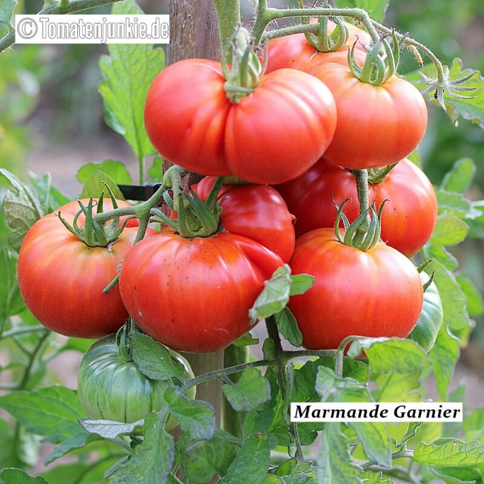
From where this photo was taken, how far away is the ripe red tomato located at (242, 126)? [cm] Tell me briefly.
Roughly 47.6 centimetres from the viewpoint.
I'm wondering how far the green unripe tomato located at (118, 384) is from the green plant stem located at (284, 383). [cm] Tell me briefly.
Approximately 9.2 centimetres.
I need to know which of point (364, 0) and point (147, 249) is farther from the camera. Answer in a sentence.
Point (364, 0) lies farther out.
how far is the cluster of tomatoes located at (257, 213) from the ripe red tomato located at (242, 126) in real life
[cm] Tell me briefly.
About 6.6 centimetres, straight-line.
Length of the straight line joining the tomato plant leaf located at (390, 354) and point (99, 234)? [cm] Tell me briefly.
Roughly 17.9 centimetres in a straight line.
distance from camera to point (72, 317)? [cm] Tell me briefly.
Somewhere near 55.8 centimetres.
